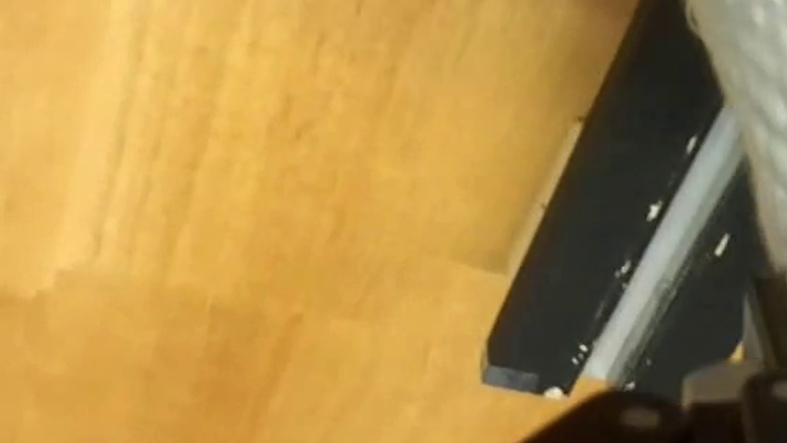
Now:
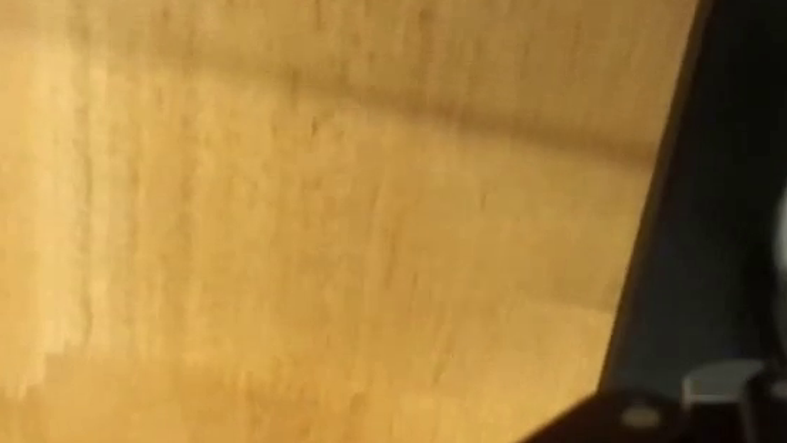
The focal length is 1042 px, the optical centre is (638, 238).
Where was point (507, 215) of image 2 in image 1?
[426, 203]
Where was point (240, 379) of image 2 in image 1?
[208, 297]
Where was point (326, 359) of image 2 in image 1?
[276, 288]
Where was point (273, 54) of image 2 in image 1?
[278, 83]
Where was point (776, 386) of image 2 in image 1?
on the gripper
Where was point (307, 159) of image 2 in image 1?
[289, 153]
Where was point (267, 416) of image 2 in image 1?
[224, 324]
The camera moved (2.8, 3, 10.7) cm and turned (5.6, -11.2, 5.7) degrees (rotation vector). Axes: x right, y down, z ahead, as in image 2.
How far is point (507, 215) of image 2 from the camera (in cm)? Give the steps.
Match in image 1: (426, 203)
Lens distortion: small
Without the rotation = (426, 203) rotated by (-5.6, 11.2, -5.7) degrees = (635, 316)
Parallax in x = 635 − 507 = 128 px
Pixels from centre = 635 − 638 = -3 px
Depth = (focal length × move right − pixels from centre × move ahead) / parallax = (1042 × 2.8 − (-3) × 10.7) / 128 = (2917.6 − (-32.1)) / 128 = 2949.7 / 128 = 23.0 cm
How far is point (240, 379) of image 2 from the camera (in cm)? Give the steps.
Match in image 1: (208, 297)
Lens distortion: small
Without the rotation = (208, 297) rotated by (-5.6, 11.2, -5.7) degrees = (440, 425)
Parallax in x = 440 − 240 = 200 px
Pixels from centre = 440 − 638 = -198 px
Depth = (focal length × move right − pixels from centre × move ahead) / parallax = (1042 × 2.8 − (-198) × 10.7) / 200 = (2917.6 − (-2118.6)) / 200 = 5036.2 / 200 = 25.2 cm
